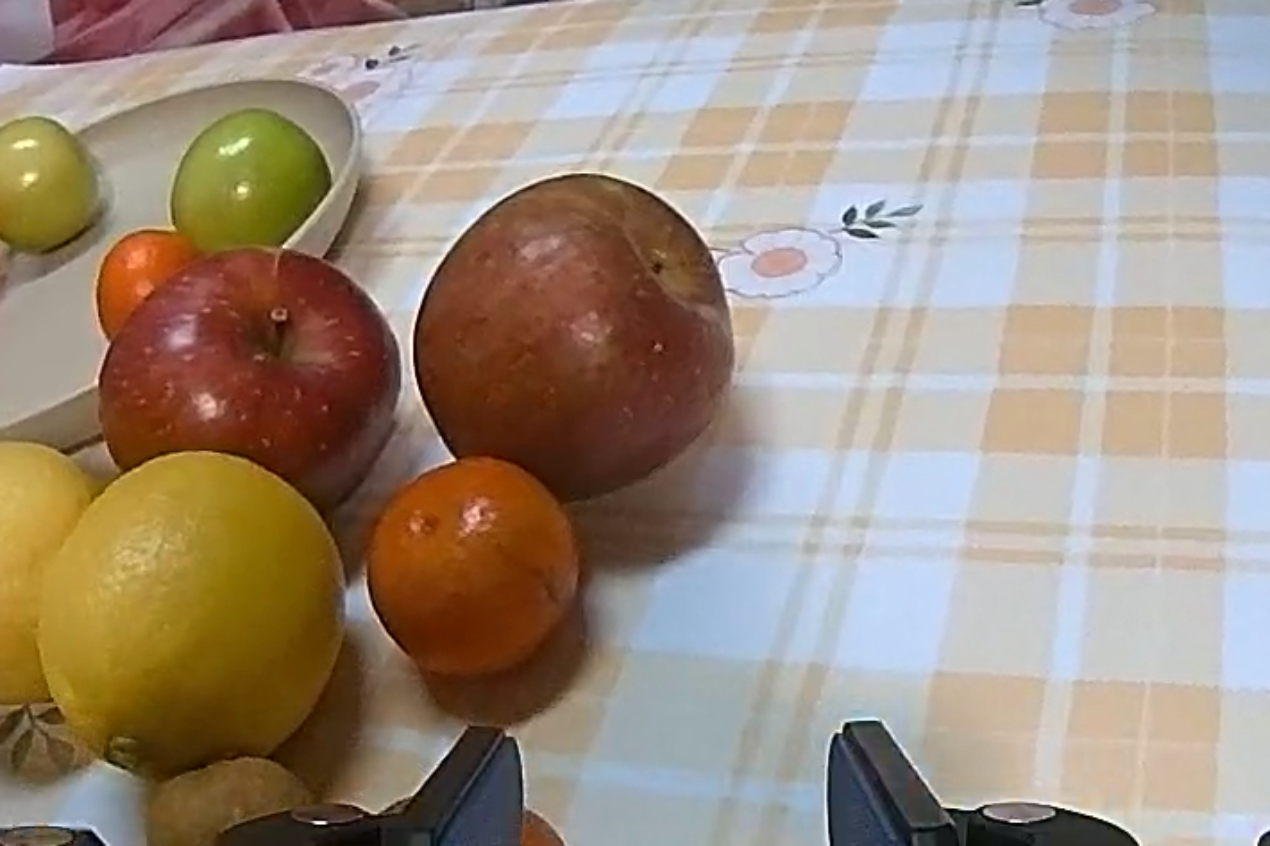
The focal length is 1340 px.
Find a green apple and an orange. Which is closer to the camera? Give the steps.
Green apple: at (253, 172), depth ≈ 35.5 cm
Orange: at (471, 551), depth ≈ 23.1 cm
Compare the depths: 23.1 < 35.5
Answer: orange
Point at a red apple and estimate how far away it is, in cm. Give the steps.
Pixel: (571, 326)
Opposite edges: (434, 274), (725, 394)
Apparent span = √((725 - 434)² + (394 - 274)²) = 315 px
Actual span ≈ 6.3 cm
Distance from the camera = focal length × actual span / apparent span = 1340 × 6.3 / 315 = 26.8 cm
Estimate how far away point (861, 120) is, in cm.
37.9
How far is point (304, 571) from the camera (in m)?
0.23
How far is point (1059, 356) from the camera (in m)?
0.28
